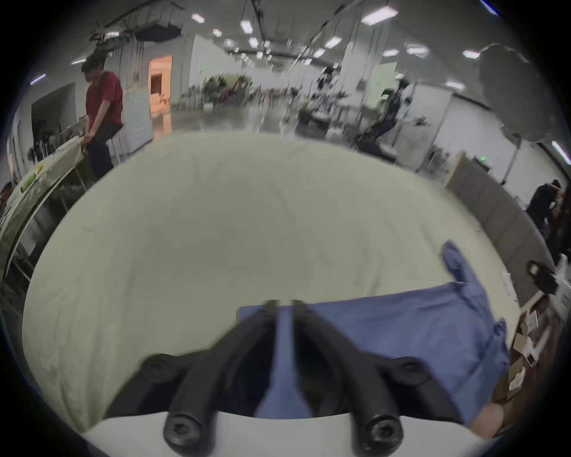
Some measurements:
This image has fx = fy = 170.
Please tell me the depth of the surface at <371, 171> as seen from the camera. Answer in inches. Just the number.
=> 23.6
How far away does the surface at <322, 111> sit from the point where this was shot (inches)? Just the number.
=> 128.1
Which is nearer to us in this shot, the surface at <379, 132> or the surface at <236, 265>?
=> surface at <236, 265>
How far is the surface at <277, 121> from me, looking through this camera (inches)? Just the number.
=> 125.9
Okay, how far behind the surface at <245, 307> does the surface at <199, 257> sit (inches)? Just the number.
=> 1.3
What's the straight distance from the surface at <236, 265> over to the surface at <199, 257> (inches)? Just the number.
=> 2.1
